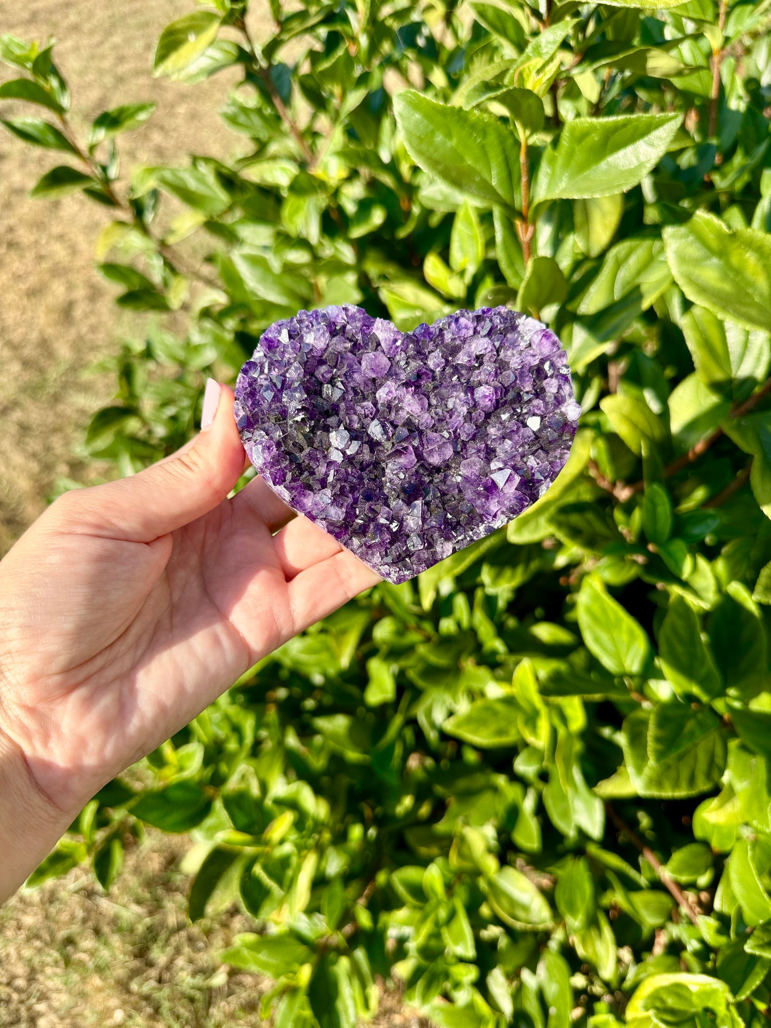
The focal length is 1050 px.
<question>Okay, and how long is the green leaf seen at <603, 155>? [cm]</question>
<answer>about 4.9 cm</answer>
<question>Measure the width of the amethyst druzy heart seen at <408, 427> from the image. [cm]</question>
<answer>about 11.5 cm</answer>
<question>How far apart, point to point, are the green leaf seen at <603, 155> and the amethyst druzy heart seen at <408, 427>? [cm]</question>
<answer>about 10.6 cm</answer>
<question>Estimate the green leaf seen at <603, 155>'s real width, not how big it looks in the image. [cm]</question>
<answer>about 2.5 cm</answer>
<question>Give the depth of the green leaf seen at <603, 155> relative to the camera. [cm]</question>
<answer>about 32.3 cm</answer>
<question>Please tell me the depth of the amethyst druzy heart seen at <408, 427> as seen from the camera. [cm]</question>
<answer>about 35.9 cm</answer>
